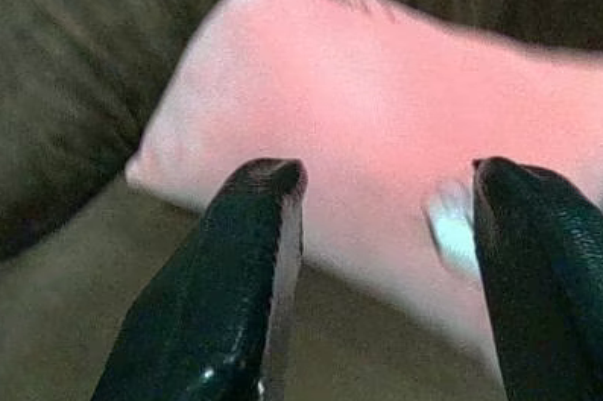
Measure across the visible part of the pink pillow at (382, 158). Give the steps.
Physical span ≈ 22.4 cm
Edge pixels: (327, 269), (449, 24)
Apparent span = √((449 - 327)² + (269 - 24)²) = 274 px
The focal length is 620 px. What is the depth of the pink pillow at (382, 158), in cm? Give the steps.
Depth = focal length × physical span / apparent span = 620 × 22.4 / 274 = 50.7 cm
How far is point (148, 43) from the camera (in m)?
0.625
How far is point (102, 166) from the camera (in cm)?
64.1
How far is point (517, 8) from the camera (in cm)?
56.8
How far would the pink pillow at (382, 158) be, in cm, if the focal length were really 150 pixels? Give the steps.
Depth = focal length × physical span / apparent span = 150 × 22.4 / 274 = 12.3 cm
